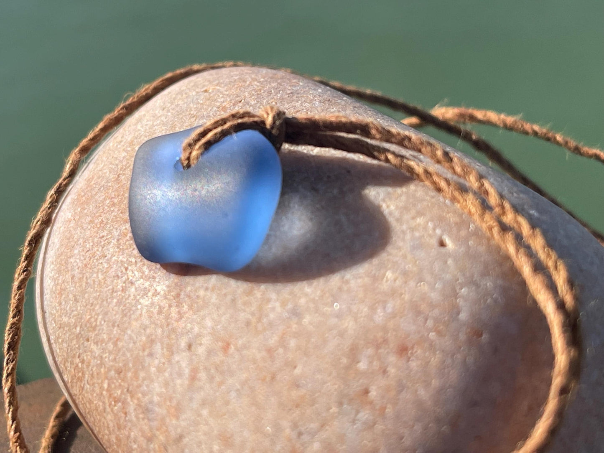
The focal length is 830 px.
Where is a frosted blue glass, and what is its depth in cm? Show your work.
Pixel: (204, 200)
Opposite edges: (130, 220), (281, 178)
Size in pixels = √((281 - 130)² + (220 - 178)²) = 157 px
Physical size ≈ 1.7 cm
Depth = focal length · physical size / size in pixels = 830 · 1.7 / 157 = 9.0 cm
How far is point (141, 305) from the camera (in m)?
0.095
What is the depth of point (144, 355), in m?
0.094
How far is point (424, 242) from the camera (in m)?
0.091
